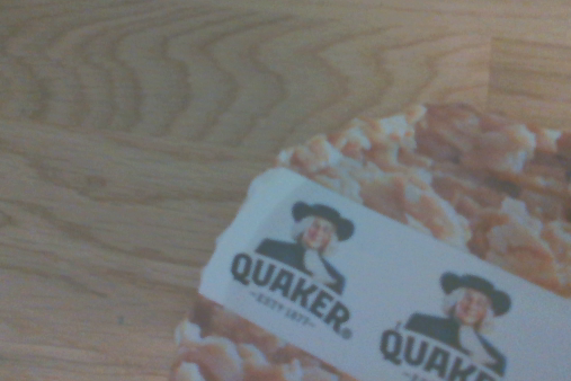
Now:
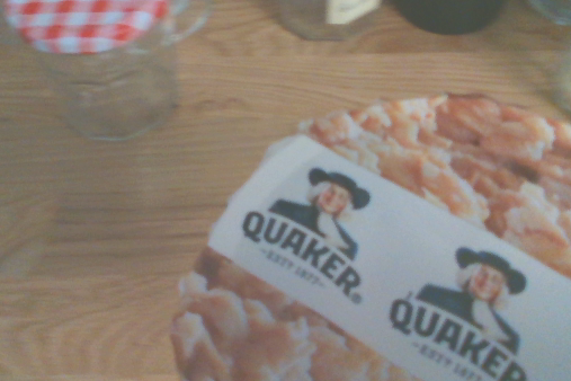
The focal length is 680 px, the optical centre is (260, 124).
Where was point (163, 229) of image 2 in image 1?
out of view
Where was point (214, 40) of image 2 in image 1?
out of view
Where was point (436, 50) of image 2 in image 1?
out of view
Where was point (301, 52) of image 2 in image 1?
out of view
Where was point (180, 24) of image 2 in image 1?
out of view
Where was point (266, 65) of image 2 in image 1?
out of view
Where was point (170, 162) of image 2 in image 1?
out of view
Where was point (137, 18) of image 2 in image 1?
out of view
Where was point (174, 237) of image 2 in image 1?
out of view
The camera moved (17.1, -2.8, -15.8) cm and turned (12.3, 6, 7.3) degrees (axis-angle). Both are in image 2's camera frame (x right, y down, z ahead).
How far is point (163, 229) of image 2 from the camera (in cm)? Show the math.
In image 1: out of view, so can't triangulate
Depth ≈ 37.7 cm
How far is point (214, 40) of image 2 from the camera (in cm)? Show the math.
In image 1: out of view, so can't triangulate
Depth ≈ 45.5 cm
